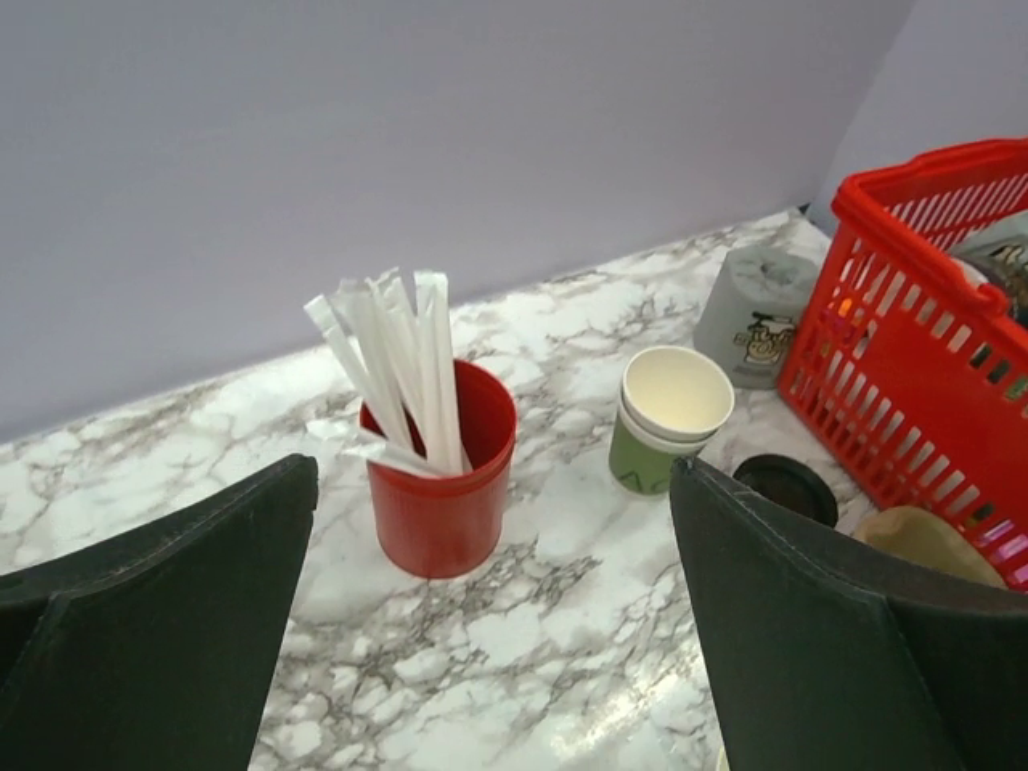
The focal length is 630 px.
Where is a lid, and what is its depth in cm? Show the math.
Location: (779, 477)
Endpoints: (745, 461), (835, 506)
Span in the image = √((835 - 745)² + (506 - 461)²) = 101 px
Real span ≈ 8.4 cm
Distance = focal length × real span / span in the image = 630 × 8.4 / 101 = 52.4 cm
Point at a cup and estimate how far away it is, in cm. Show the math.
Location: (677, 397)
Endpoints: (610, 471), (706, 356)
Span in the image = √((706 - 610)² + (471 - 356)²) = 150 px
Real span ≈ 13.1 cm
Distance = focal length × real span / span in the image = 630 × 13.1 / 150 = 55.0 cm
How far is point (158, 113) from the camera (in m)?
0.436
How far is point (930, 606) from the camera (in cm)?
6.2
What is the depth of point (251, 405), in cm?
60.2
